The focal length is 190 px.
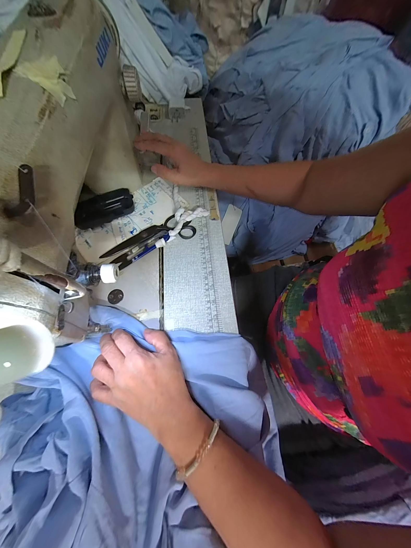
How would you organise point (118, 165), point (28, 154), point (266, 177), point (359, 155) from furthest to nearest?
point (266, 177) → point (118, 165) → point (359, 155) → point (28, 154)

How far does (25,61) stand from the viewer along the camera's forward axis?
0.517 feet

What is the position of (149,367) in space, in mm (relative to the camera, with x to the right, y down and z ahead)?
(-68, 113, 228)

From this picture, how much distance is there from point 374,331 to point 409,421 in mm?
79

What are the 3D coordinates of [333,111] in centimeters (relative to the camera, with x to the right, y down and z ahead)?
(26.4, -33.4, 38.8)

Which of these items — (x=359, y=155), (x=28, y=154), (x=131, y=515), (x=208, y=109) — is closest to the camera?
(x=28, y=154)

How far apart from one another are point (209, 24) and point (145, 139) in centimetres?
70.4

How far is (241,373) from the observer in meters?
0.264

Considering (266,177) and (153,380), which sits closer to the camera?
(153,380)

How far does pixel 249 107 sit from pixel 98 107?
15.30 inches

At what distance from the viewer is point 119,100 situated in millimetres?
303

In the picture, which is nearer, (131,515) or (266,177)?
(131,515)

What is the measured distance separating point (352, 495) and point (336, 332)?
0.259 m

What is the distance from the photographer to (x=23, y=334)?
0.075 meters

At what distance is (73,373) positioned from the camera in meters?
0.246

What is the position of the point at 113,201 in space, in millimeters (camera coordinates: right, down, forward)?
(-178, -139, 363)

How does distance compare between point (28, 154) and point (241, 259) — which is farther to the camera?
point (241, 259)

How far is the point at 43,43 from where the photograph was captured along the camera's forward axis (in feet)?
0.580

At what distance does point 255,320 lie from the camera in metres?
0.451

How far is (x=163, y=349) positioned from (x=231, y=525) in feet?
0.550

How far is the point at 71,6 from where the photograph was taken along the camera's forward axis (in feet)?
0.718

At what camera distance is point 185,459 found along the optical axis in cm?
19.5

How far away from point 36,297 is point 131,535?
0.790 ft
